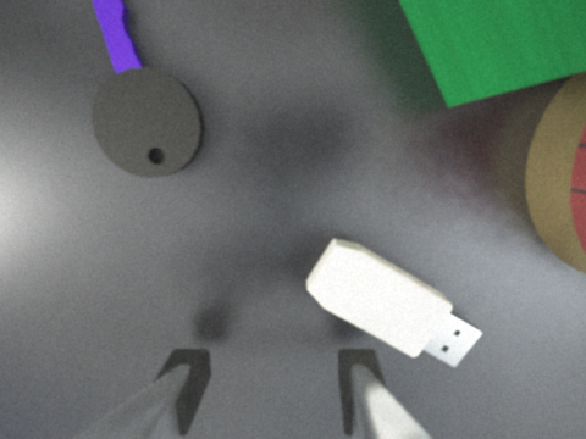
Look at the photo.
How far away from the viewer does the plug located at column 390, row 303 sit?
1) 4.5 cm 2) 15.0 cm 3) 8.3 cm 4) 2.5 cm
3
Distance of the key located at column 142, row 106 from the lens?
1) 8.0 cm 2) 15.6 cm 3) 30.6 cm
1
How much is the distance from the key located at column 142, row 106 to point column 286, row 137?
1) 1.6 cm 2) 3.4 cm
2
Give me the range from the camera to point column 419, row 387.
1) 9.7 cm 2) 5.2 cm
1
